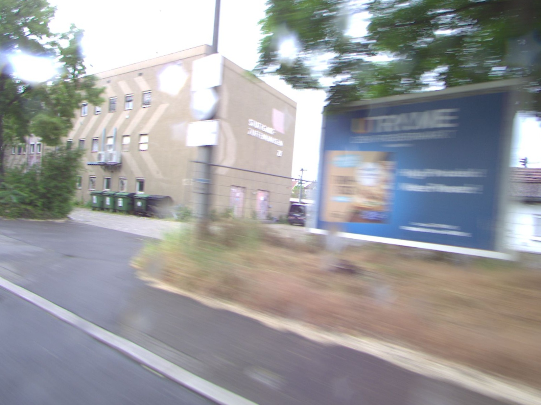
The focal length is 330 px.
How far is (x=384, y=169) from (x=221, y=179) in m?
17.2

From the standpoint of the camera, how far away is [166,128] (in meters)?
22.7

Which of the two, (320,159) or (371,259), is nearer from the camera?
(371,259)

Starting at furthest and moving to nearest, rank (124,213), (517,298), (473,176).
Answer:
(124,213), (473,176), (517,298)

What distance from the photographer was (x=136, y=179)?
24.3 meters

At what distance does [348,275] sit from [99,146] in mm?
27101

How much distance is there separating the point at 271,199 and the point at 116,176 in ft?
40.0

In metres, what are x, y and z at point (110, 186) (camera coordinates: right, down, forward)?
(-12.33, -1.18, 25.74)

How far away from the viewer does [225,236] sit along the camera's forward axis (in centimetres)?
676

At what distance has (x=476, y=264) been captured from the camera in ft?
20.4

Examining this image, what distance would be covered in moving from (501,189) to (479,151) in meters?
0.70

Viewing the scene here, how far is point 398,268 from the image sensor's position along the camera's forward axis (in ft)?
19.4

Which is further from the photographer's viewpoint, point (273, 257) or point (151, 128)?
point (151, 128)

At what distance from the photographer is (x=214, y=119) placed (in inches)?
257

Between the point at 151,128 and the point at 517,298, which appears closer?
the point at 517,298

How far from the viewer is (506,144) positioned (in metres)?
5.42

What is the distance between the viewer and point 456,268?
6.02 m

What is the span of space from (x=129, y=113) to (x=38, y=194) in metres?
13.4

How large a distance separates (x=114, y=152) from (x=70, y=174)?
36.5ft

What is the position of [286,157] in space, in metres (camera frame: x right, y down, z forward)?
(1.47, -3.88, 29.86)

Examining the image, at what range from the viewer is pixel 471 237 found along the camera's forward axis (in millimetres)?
5664

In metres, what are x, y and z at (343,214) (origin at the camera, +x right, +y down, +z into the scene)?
(1.58, 0.24, 7.20)

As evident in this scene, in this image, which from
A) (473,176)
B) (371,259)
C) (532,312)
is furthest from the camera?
(371,259)
